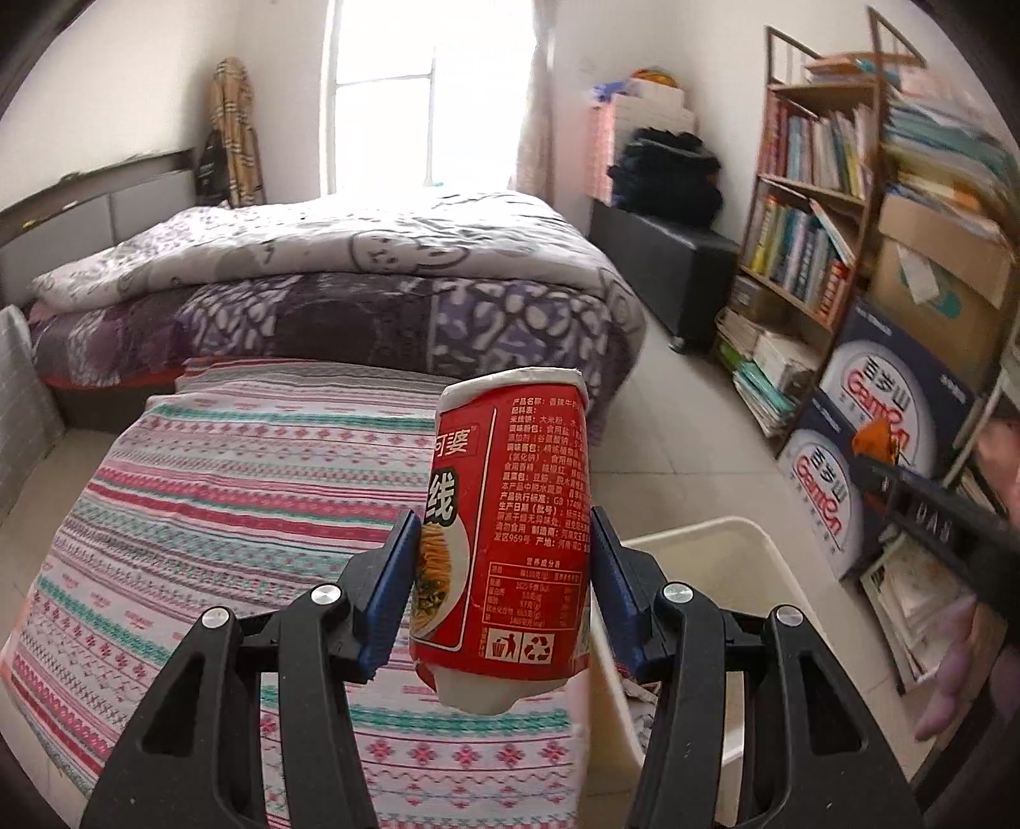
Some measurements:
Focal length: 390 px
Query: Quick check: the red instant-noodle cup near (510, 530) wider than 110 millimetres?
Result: no
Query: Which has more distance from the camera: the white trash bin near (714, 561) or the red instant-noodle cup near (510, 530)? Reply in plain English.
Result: Looking at the red instant-noodle cup near (510, 530) and the white trash bin near (714, 561), the one further back is the white trash bin.
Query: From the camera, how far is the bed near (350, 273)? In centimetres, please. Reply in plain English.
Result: The bed near (350, 273) lies at roughly 60.6 centimetres from the camera.
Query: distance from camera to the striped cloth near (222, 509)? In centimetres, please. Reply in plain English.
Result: Relative to the camera, the striped cloth near (222, 509) sits at a depth of 32.4 centimetres.
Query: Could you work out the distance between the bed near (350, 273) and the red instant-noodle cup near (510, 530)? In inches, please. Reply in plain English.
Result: From the bed near (350, 273) to the red instant-noodle cup near (510, 530) it is 25.2 inches.
